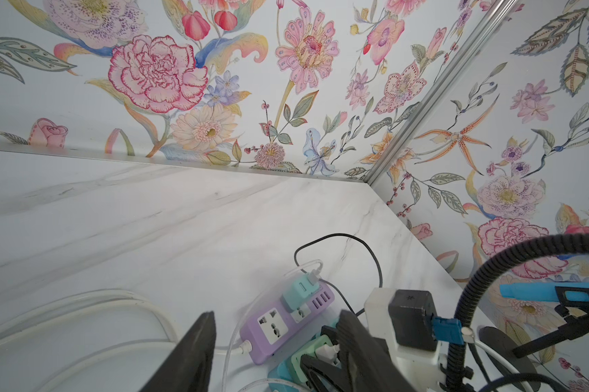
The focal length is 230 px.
[INFO] sideways alignment to the purple power strip: 9 millimeters to the left
[INFO] the purple power strip ahead of fingertips along the gripper's pointing direction: 126 millimeters
